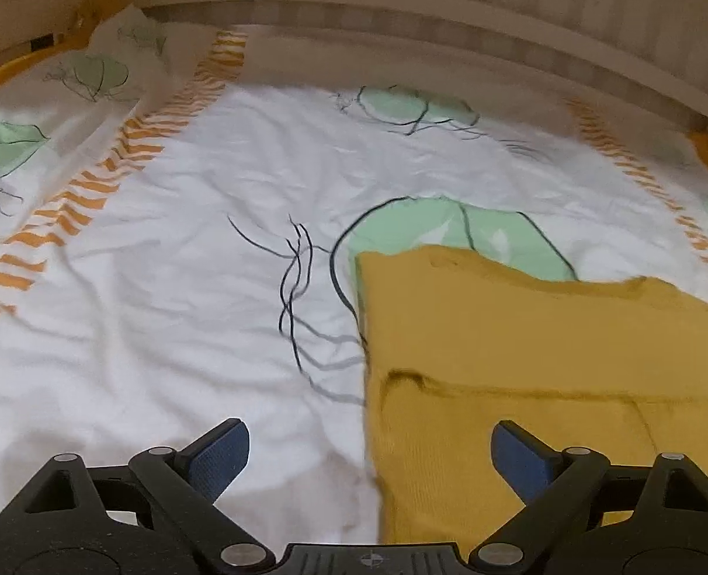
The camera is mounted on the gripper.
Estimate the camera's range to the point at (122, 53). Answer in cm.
63.2 centimetres
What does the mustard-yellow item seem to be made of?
It seems to be made of a soft fabric.
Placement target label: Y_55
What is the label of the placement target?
The label is Y_55.
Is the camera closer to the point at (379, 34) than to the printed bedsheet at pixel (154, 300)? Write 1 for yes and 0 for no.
0
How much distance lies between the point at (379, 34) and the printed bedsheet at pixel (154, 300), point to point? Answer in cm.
90.6 centimetres
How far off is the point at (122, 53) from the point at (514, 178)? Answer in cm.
70.1 centimetres
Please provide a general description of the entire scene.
A folded mustard-yellow cloth item lies on a white sheet decorated with green shapes, black lines and orange stripes. The dark jaws of a gripper, fitted with bluish pads, are visible along the lower edge of the photo. A pale, curved border runs across the top of the view.
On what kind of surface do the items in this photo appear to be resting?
They appear to be resting on a bed covered with a patterned sheet.
